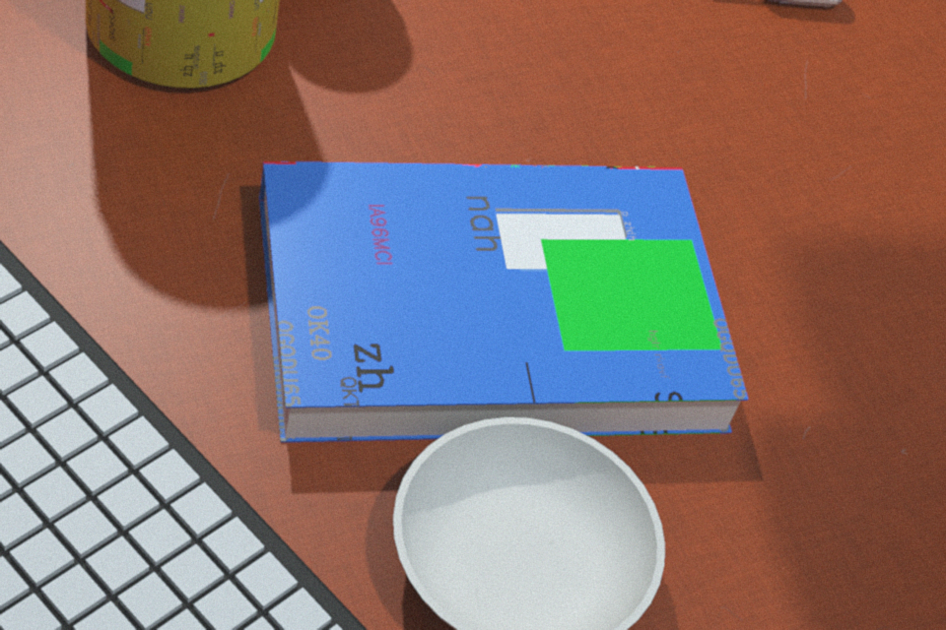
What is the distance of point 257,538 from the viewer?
64.6 cm

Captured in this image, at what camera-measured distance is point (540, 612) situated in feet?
2.161

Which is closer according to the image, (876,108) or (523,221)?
(523,221)

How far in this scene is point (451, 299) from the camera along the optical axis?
2.360 feet

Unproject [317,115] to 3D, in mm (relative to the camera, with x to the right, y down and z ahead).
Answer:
(-72, -93, 807)

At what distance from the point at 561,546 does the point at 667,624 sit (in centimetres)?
5.1

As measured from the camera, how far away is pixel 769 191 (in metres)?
0.827

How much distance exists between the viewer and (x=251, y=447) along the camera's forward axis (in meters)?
0.687

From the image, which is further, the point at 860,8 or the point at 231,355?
the point at 860,8

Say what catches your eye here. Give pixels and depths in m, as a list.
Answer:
- book [491,300]: 0.723 m

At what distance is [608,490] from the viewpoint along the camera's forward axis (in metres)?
0.687

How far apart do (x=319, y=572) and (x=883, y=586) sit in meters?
0.227

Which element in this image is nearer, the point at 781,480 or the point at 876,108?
the point at 781,480

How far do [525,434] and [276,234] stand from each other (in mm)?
135

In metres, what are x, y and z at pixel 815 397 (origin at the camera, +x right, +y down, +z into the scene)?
(0.148, 0.036, 0.753)

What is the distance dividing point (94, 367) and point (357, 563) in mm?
128

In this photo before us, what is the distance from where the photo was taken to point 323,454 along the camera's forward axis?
691mm

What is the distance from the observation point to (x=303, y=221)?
2.401 feet
